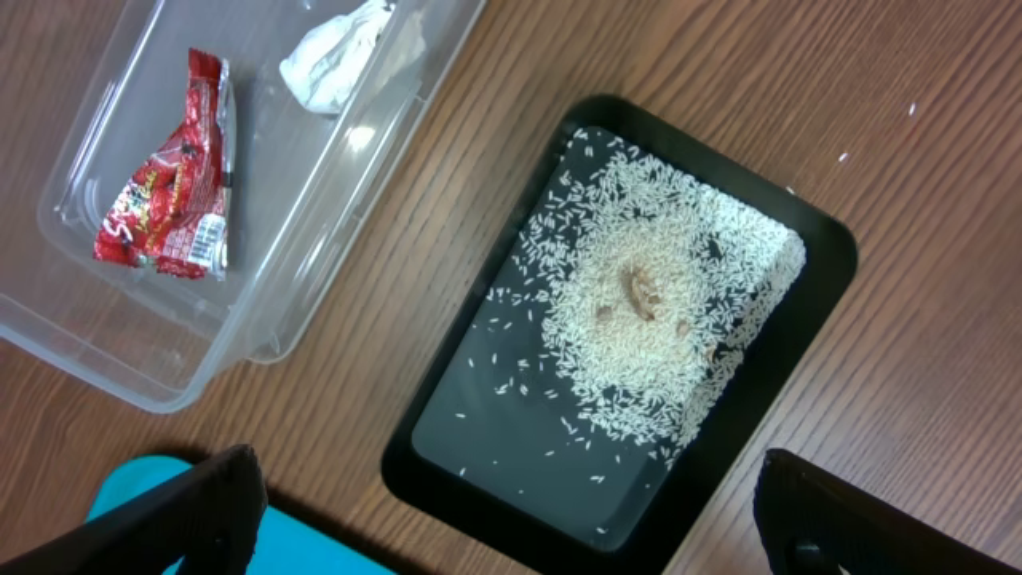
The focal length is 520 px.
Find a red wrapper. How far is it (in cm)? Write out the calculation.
Location: (165, 224)
Opposite edges: (157, 270), (201, 53)
Apparent size = sqrt((201 - 157)**2 + (270 - 53)**2) = 221 px
Real size ~ 13.0 cm
Depth = focal length * real size / apparent size = 520 * 13.0 / 221 = 30.6 cm
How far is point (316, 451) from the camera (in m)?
0.360
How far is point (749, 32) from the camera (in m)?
0.312
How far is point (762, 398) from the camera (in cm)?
30.9
